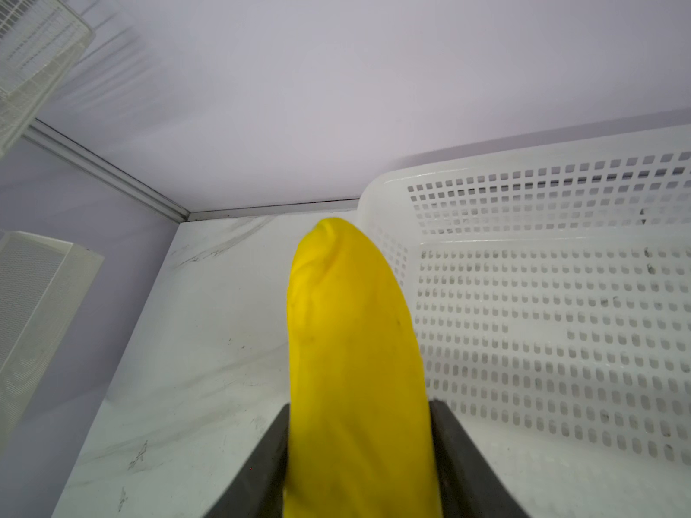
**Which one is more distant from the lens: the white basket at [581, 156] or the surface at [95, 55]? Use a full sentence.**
Of the white basket at [581, 156] and the surface at [95, 55], the one with the larger depth is the surface at [95, 55].

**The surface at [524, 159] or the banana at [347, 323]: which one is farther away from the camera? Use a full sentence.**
Comparing how far the surface at [524, 159] and the banana at [347, 323] are from the camera, the farther is the surface at [524, 159].

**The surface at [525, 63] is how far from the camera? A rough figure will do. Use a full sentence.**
Measured from the camera, the surface at [525, 63] is 236mm away.

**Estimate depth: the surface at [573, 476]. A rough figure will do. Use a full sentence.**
The depth at the surface at [573, 476] is 241mm.

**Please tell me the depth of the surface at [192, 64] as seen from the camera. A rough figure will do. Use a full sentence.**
Measured from the camera, the surface at [192, 64] is 334mm away.

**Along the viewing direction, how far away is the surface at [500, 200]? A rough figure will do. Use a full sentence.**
The surface at [500, 200] is at a depth of 291mm.

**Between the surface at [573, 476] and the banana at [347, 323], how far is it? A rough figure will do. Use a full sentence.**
The 3D distance between the banana at [347, 323] and the surface at [573, 476] comes to 300mm.

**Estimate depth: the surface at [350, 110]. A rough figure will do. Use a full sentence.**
The distance from the camera to the surface at [350, 110] is 333mm.

